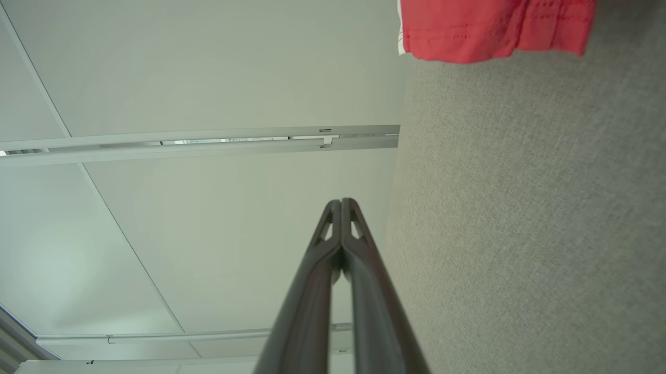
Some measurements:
When you look at this picture and think about how far things are from the camera, which would you say is nearer, the surface at (214, 356) or the surface at (608, 246)?
The surface at (608, 246)

When you look at this picture and think about how far things are from the camera, which would you say is nearer, the surface at (132, 276) or the surface at (498, 299)?
The surface at (498, 299)

When you look at this picture and think about how far things are from the camera, which would you say is nearer, the surface at (229, 226) or the surface at (343, 51)?
The surface at (343, 51)

distance the surface at (214, 356) and the surface at (282, 114)
Give it in millimeters.
About 1161 mm

What depth would a depth sensor at the camera report for the surface at (282, 114) in millimeters?
About 560 mm

